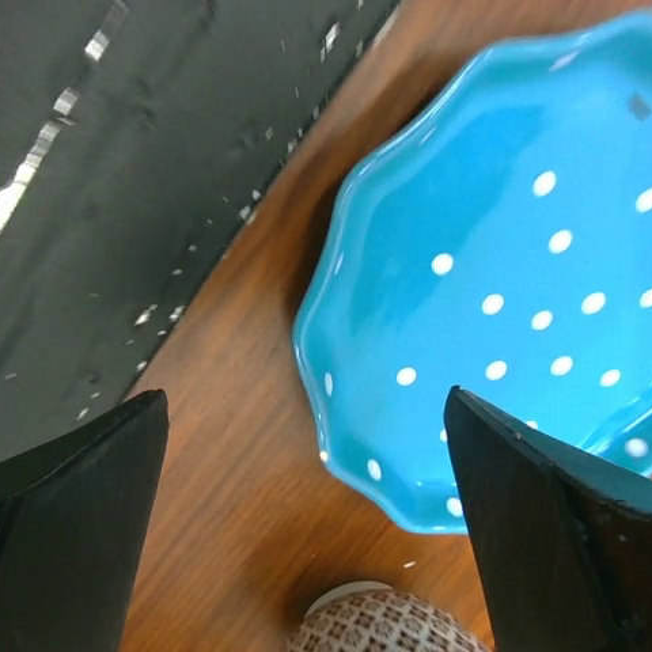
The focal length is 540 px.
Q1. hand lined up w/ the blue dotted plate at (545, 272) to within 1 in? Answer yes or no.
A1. no

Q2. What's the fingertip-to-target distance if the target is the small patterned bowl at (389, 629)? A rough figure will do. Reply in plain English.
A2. Measured at the fingertips, my distance to the small patterned bowl at (389, 629) is 5 in.

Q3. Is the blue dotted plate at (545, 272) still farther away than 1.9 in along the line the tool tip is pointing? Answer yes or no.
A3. yes

